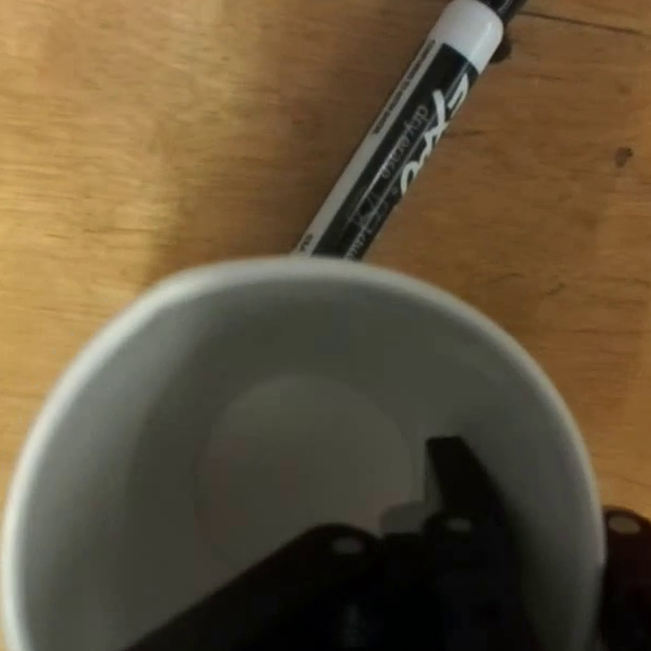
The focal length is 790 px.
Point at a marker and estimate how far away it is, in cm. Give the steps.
Location: (405, 133)
Edge pixels: (386, 106), (440, 139)
Size in pixels = √((440 - 386)² + (139 - 106)²) = 63 px
Actual size ≈ 1.6 cm
Distance = focal length × actual size / size in pixels = 790 × 1.6 / 63 = 20.1 cm
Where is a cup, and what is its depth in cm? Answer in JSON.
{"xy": [243, 413], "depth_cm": 21.4}
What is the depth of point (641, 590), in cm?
10.2
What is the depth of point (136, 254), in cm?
21.7
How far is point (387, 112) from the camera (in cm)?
20.4
